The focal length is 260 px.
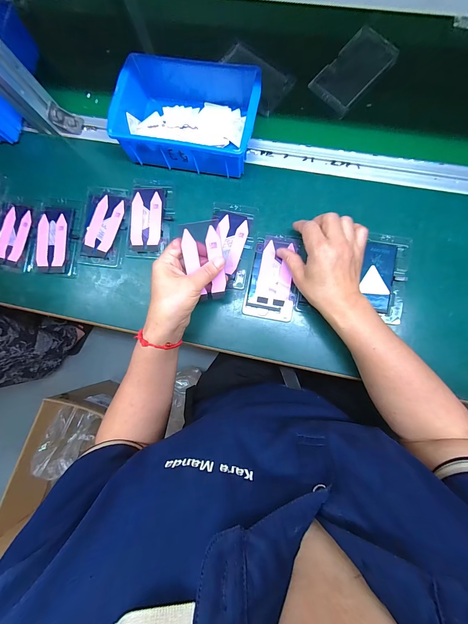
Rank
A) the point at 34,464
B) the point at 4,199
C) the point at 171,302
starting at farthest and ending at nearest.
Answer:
the point at 34,464, the point at 4,199, the point at 171,302

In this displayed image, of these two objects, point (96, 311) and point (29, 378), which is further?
point (29, 378)

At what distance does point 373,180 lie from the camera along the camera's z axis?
399 mm

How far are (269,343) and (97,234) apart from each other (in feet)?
1.054

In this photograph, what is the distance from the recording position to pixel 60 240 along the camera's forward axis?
0.418 m

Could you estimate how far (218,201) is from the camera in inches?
15.87

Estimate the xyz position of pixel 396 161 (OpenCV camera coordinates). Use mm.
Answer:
(250, -230, 396)

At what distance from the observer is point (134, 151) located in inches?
15.12

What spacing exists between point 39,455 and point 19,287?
0.690 m

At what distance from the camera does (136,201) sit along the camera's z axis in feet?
1.347

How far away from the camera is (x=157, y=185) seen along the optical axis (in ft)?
1.360

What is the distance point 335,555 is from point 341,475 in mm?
54

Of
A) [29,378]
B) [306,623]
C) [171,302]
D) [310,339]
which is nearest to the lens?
[306,623]

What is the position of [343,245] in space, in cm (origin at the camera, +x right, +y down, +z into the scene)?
(12.9, -7.8, 30.4)

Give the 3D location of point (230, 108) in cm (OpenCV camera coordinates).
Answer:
(-0.6, -32.4, 41.1)

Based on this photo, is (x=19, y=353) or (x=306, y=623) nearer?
(x=306, y=623)

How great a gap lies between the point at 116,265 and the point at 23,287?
160 mm

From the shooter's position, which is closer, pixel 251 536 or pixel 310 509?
pixel 251 536

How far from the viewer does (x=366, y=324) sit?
12.16 inches

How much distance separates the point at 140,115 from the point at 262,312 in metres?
0.376

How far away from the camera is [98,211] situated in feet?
1.365

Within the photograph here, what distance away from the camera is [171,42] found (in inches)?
24.13

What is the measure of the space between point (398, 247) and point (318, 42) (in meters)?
0.482
